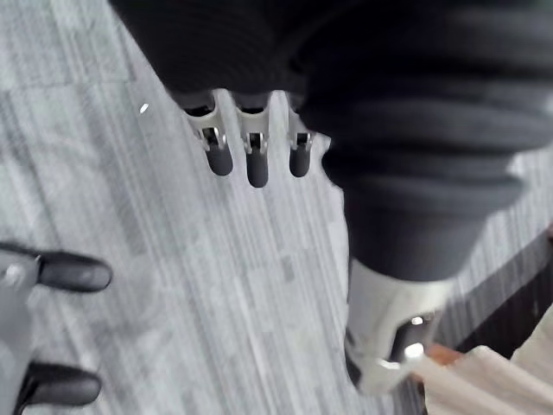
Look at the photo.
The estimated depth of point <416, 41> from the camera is 41 mm.
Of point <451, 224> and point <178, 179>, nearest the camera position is point <451, 224>.
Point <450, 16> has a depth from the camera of 38 mm.
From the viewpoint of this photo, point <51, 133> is 468 mm away.
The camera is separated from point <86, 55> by 498 mm.
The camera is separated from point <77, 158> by 487 mm.
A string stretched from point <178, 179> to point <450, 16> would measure 604 mm.
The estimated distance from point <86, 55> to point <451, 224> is 679 mm.
